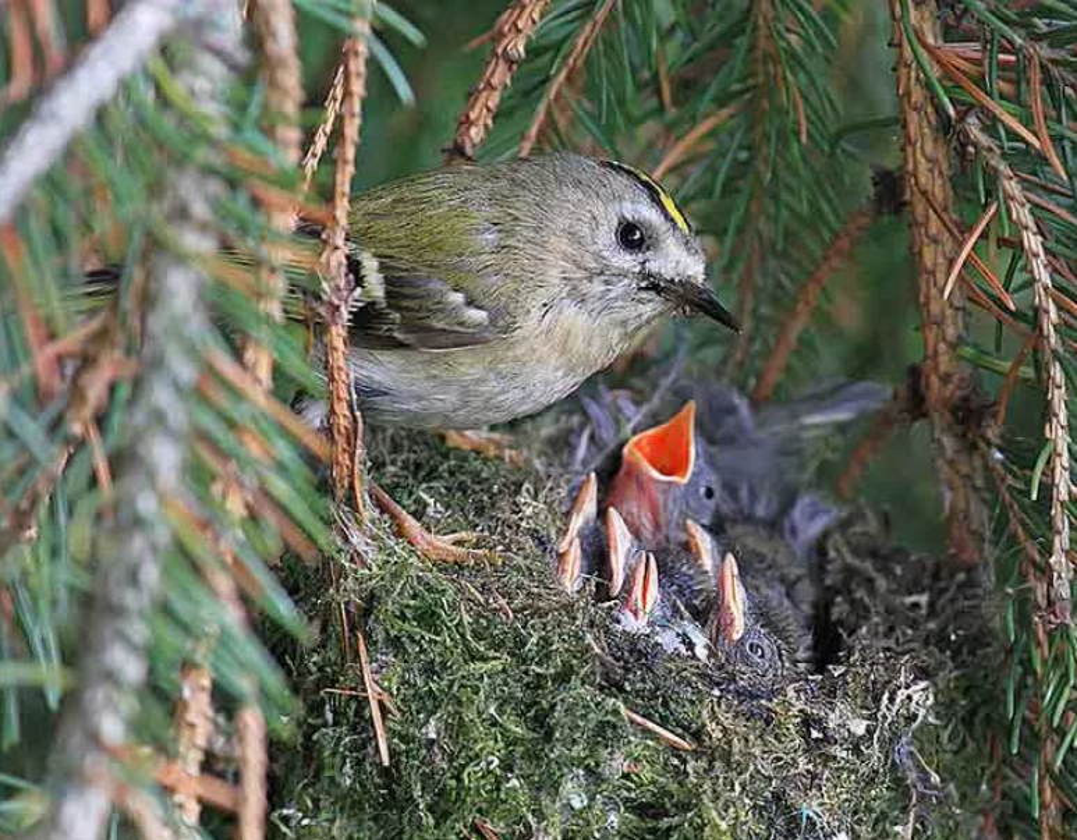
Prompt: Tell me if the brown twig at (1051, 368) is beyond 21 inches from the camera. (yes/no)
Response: no

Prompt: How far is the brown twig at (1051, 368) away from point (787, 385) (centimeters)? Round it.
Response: 11

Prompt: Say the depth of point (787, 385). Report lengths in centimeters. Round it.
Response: 37

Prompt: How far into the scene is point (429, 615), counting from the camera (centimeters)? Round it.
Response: 28

